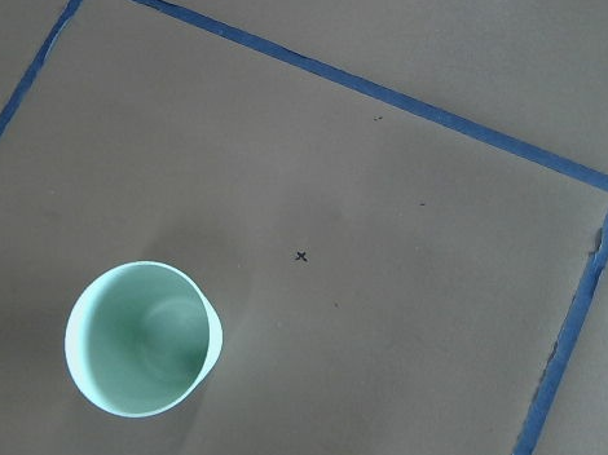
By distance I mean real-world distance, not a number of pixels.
[INFO] direct distance the spot at x=38, y=415–the spot at x=269, y=5: 0.32 m
[INFO] line length the spot at x=474, y=40 to the spot at x=441, y=206: 0.12 m
[INFO] 3D distance between the spot at x=399, y=362 and the spot at x=477, y=308: 0.06 m
[INFO] camera range to the spot at x=269, y=5: 0.42 m
[INFO] the spot at x=73, y=450 depth estimate: 0.37 m
[INFO] the spot at x=38, y=415 depth estimate: 0.38 m
[INFO] the spot at x=477, y=308 distance to camera: 0.37 m
